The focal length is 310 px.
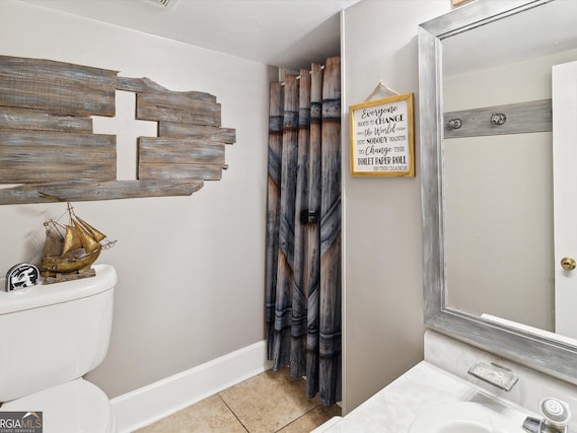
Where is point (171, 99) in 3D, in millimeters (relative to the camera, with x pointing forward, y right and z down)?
(1828, -682, -686)

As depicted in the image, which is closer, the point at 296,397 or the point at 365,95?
the point at 365,95

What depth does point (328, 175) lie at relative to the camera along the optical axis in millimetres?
1752

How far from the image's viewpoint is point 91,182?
1.62 m

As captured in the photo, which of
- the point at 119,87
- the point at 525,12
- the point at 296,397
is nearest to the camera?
the point at 525,12

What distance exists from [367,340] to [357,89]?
3.83 feet

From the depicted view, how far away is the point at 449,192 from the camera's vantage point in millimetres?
1058

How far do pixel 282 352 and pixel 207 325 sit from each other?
0.58 m

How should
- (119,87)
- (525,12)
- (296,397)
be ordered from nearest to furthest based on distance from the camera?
1. (525,12)
2. (119,87)
3. (296,397)

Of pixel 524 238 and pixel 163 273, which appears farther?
pixel 163 273

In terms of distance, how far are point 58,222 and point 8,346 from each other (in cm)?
57

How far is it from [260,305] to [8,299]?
141 centimetres

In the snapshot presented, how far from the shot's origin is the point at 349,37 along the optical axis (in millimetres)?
1408

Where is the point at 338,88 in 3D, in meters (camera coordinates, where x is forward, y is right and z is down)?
(1.70, 0.28, -0.72)

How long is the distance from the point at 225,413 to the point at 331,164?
161 cm

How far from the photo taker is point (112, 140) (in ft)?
5.46

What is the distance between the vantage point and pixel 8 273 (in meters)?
1.33

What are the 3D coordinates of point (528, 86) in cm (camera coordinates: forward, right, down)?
(86, 70, -38)

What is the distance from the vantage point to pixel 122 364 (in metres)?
1.75

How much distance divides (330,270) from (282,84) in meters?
1.33

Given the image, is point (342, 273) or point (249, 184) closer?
point (342, 273)

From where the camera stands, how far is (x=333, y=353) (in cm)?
178

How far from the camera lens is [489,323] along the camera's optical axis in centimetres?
96
